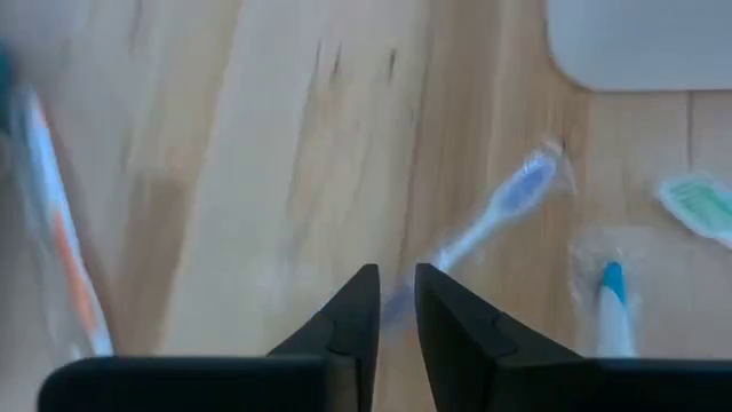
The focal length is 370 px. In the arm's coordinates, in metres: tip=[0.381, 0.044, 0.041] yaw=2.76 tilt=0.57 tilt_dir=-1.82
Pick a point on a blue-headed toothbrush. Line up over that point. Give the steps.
Blue-headed toothbrush: pixel (494, 215)
Where the gripper would land: (402, 279)
Gap right in the picture ≈ 0.040 m
Gap up in the picture ≈ 0.028 m
Picture right, in the arm's axes = (cos(yaw), sin(yaw)) = (cos(2.76), sin(2.76)) = (-0.928, 0.372)
Picture up, in the arm's axes = (-sin(yaw), cos(yaw)) = (-0.372, -0.928)
Move = gap right × picture right + gap up × picture up = 0.040 × (-0.928, 0.372) + 0.028 × (-0.372, -0.928) = (-0.048, -0.011) m
Goal = tip + move = (0.381, 0.044) + (-0.048, -0.011) = (0.333, 0.033) m
Distance to move = √((-0.048)² + (-0.011)²) = 0.049 m
Lined up before moving (within 0.02 m)? 0.049 ≥ 0.02, so no
